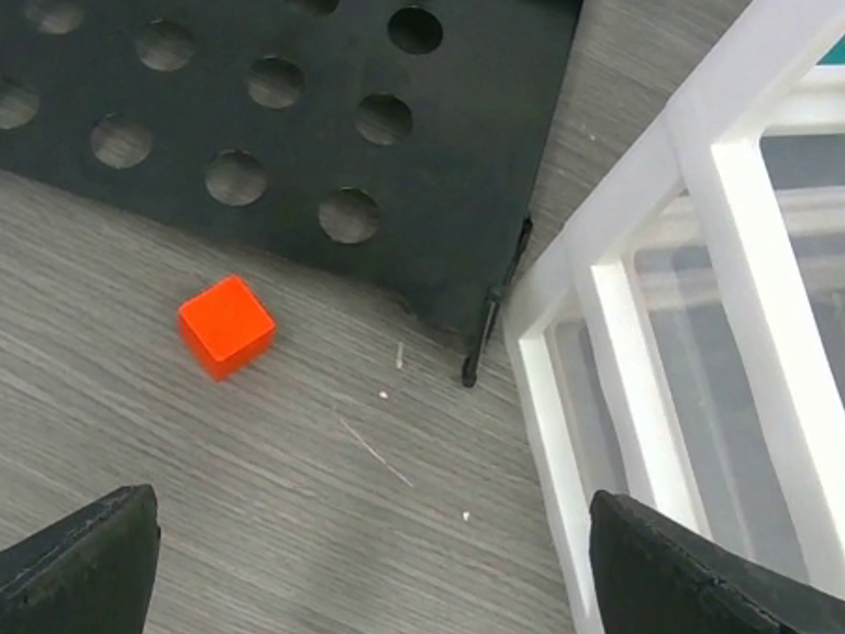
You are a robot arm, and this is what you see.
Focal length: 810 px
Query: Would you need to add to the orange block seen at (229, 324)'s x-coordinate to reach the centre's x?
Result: yes
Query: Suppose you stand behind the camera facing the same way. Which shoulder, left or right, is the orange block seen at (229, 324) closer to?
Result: left
